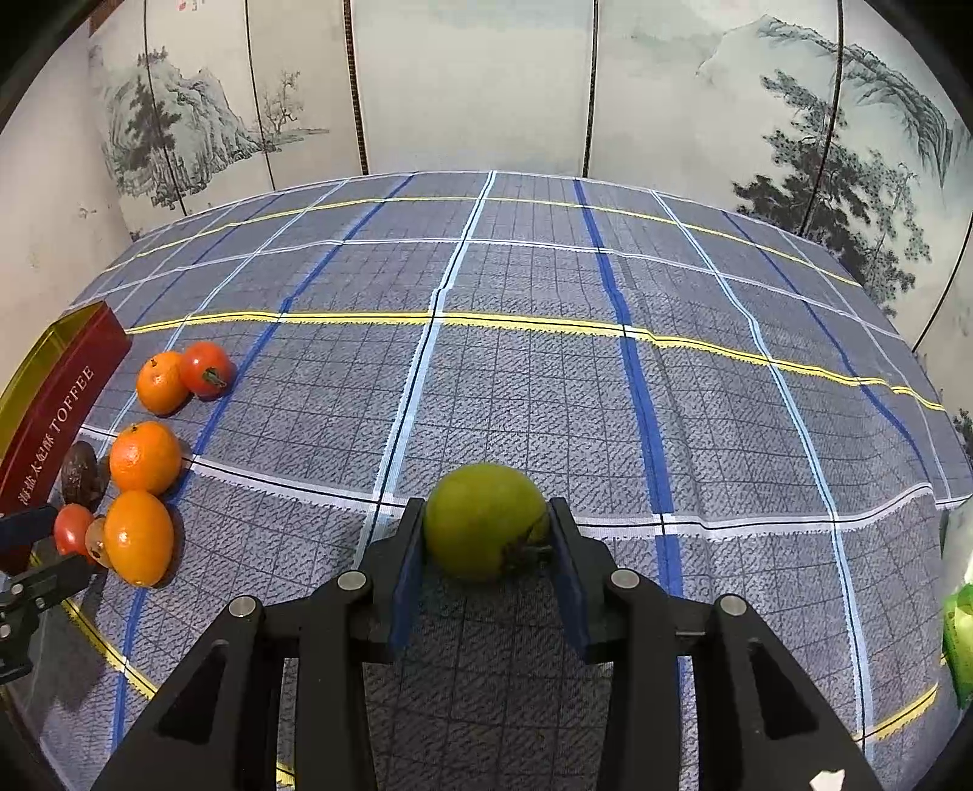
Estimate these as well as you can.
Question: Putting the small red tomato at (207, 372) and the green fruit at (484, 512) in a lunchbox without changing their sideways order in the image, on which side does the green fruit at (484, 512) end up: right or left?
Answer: Right.

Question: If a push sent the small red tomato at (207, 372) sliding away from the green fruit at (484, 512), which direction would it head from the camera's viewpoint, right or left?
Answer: Left.

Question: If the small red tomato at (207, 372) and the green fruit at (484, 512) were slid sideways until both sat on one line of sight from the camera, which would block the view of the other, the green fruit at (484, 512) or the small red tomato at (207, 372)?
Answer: The green fruit.

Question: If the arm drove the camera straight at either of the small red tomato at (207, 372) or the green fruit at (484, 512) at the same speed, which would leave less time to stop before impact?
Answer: The green fruit.

